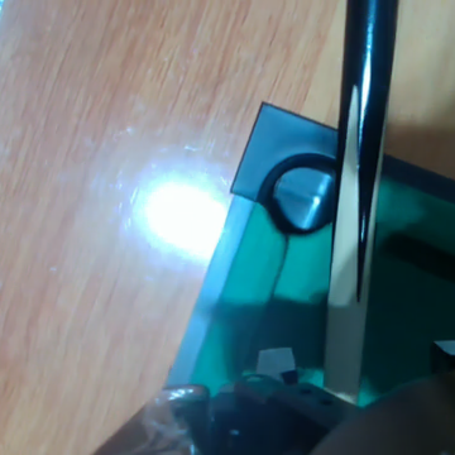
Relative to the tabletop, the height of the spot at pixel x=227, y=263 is 7.3 cm.
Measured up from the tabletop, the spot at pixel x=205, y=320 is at 7.2 cm.
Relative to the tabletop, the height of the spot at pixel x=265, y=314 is 6.1 cm.
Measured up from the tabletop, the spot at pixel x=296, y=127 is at 7.5 cm.
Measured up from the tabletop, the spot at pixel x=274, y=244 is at 6.9 cm.
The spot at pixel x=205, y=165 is 0.0 cm above the tabletop.
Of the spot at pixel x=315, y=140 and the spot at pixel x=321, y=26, the spot at pixel x=321, y=26 is lower.
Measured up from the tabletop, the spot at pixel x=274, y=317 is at 5.6 cm.
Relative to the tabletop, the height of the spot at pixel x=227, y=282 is 7.3 cm.
